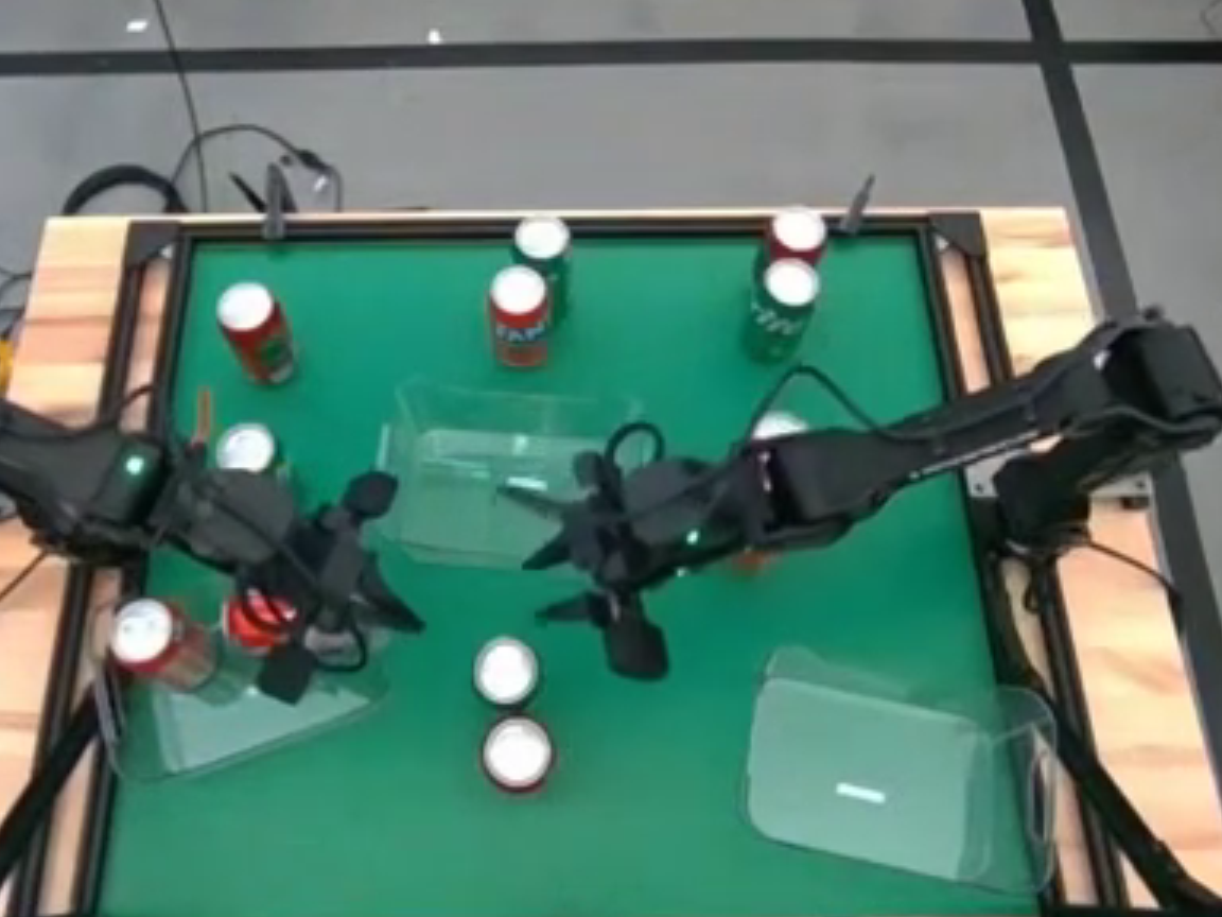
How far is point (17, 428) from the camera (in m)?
0.708
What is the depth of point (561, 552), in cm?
84.2
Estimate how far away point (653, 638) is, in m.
0.776
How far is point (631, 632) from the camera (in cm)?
75.6
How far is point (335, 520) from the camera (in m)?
0.731
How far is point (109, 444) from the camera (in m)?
0.721
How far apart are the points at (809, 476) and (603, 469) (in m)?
0.177
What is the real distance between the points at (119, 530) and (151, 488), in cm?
3.6
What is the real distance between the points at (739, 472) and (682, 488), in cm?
6.0
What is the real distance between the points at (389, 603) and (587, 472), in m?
0.187
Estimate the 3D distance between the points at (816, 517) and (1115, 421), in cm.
20.0
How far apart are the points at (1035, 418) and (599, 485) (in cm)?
32.3
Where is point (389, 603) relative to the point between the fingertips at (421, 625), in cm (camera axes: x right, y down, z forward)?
-2.3, -2.2, -1.9
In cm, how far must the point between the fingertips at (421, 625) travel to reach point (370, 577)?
6.7
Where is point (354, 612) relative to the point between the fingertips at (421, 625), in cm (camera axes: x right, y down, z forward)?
-4.5, -2.1, -4.5
